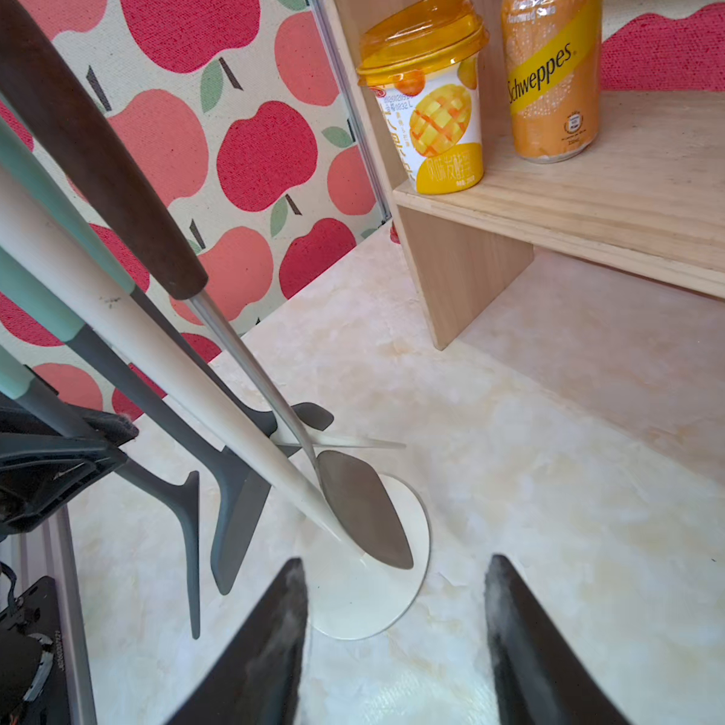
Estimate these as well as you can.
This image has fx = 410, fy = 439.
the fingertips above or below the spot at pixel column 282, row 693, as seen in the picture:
above
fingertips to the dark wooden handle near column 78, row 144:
left 106 mm, up 85 mm, forward 86 mm
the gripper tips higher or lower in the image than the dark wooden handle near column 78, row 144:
lower
